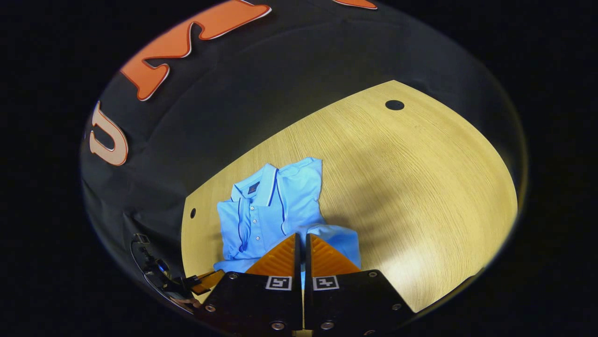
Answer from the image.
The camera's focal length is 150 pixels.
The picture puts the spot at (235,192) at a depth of 15.8 inches.
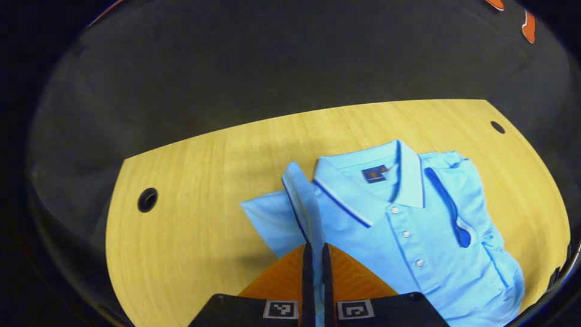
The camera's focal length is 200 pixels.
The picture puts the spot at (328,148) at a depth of 12.1 inches.
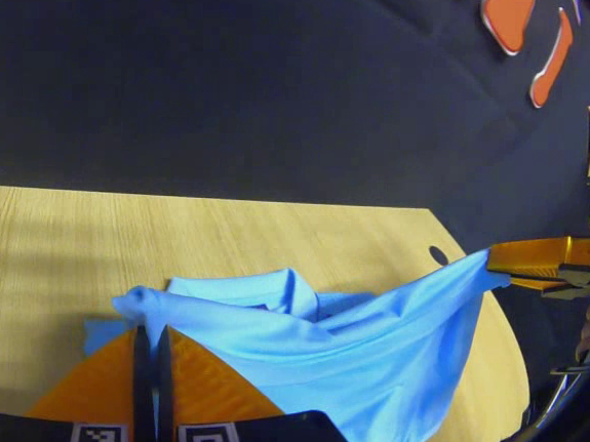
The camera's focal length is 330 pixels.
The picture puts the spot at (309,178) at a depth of 18.0 inches.
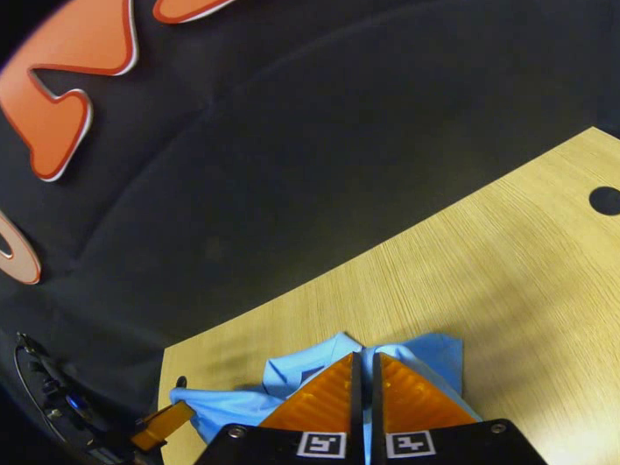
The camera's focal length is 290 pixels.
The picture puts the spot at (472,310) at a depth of 9.9 inches.
